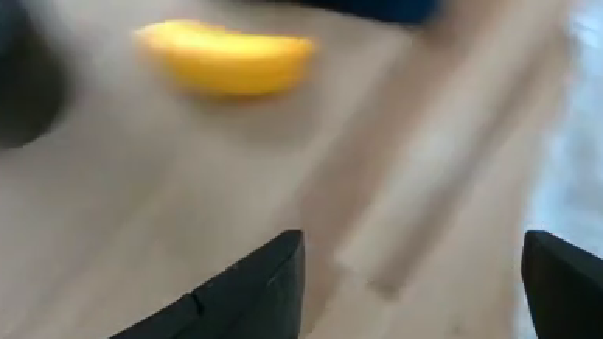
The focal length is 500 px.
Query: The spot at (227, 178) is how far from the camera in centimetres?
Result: 31.2
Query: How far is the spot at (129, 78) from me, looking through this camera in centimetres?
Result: 32.7
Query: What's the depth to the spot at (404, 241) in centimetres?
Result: 29.9
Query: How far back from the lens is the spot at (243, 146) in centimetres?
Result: 31.5
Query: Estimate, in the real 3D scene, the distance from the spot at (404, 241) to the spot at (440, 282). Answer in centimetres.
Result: 3.2
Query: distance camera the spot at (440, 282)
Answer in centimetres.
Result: 29.2
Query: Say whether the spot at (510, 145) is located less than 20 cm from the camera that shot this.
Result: No
